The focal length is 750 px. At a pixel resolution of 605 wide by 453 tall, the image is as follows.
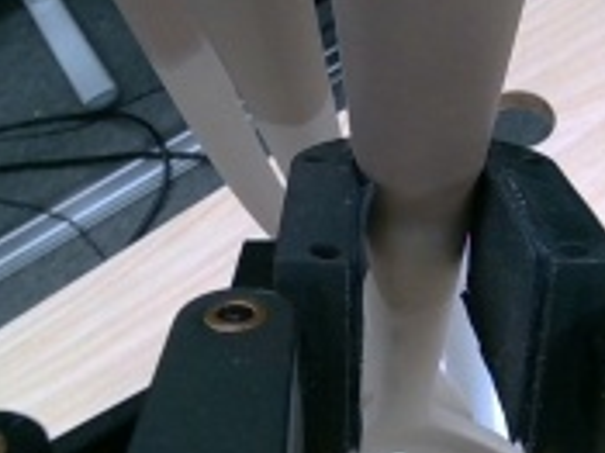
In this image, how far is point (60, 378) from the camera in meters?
0.452

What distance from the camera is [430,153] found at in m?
0.092

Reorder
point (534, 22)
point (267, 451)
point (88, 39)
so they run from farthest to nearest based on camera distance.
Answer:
point (88, 39) > point (534, 22) > point (267, 451)

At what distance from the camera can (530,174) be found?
97 mm

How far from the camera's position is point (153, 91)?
4.844ft

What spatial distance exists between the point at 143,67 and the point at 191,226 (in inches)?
43.53

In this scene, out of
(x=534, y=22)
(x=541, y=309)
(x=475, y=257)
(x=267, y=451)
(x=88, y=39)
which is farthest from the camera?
(x=88, y=39)

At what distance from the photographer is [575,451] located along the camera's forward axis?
0.087 metres

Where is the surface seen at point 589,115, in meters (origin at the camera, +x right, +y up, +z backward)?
(0.189, 0.073, -0.477)

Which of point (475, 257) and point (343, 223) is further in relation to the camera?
point (475, 257)

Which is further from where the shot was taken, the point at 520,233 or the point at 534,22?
the point at 534,22

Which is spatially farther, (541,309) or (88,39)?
(88,39)

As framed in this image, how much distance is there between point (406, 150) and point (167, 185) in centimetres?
128.5

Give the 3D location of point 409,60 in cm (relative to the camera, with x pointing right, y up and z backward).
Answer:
(1.1, 1.8, -7.9)

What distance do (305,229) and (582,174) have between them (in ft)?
1.337

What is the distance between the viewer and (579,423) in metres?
0.086

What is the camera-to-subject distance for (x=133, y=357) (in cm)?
44.9

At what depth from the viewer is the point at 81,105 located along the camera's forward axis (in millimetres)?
1495

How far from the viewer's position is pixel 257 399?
0.065m

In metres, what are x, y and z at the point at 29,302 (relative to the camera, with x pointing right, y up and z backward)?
(-0.445, -0.124, -1.279)

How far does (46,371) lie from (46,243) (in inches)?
36.57
